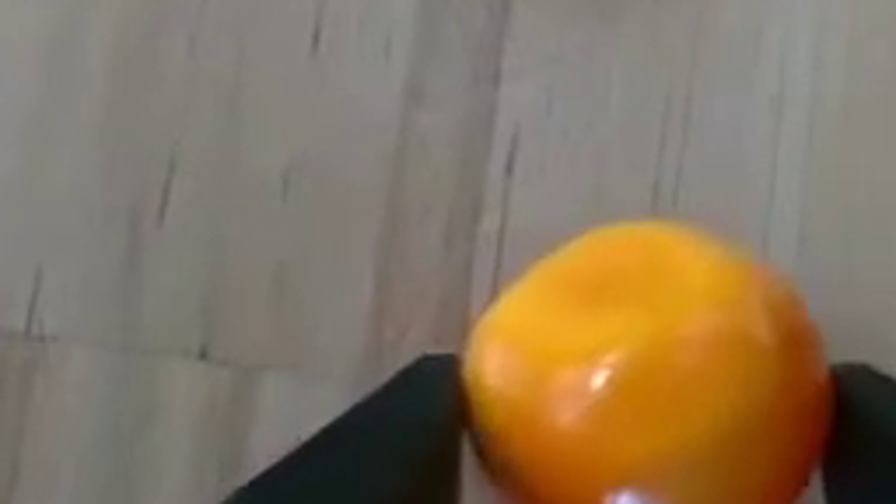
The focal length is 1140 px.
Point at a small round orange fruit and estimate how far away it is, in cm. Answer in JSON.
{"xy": [649, 379], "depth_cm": 9.1}
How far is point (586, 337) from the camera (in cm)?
9.3
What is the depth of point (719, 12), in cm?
12.6
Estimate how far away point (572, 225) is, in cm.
11.9
